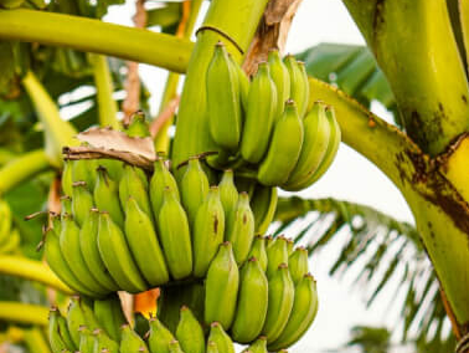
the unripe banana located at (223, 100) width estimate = 0.04 meters.
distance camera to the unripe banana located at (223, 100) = 1.51 meters.
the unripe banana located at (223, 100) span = 0.14 meters.
